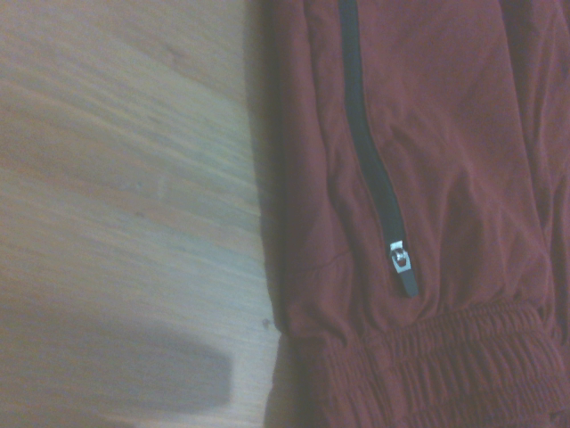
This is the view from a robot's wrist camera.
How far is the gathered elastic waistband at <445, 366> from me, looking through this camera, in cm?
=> 20.7 cm
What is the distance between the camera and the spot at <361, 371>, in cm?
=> 19.5 cm
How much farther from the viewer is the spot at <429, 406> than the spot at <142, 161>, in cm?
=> 4.3 cm
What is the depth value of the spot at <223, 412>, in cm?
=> 17.4 cm
